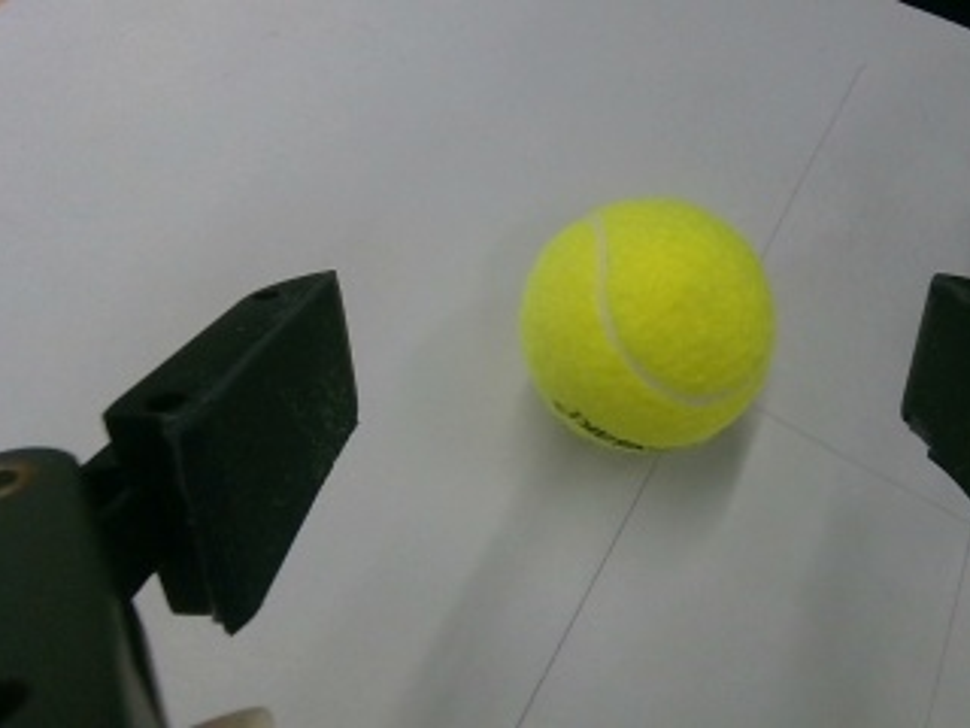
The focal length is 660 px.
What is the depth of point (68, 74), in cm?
23.9
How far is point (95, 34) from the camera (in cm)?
25.1
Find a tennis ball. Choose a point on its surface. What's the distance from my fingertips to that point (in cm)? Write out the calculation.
Where the fingertips would meet: pixel (616, 335), depth ≈ 10.8 cm
Tennis ball: pixel (647, 320), depth ≈ 14.5 cm
Ahead = object depth - fingertip depth = 14.5 - 10.8 = 3.7 cm
Right of the fingertips ≈ 0.8 cm
Down from the fingertips ≈ -0.5 cm
Distance = √(ahead² + right² + down²) = √(3.7² + 0.8² + (-0.5)²) = 3.8 cm
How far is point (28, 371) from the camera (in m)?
0.184
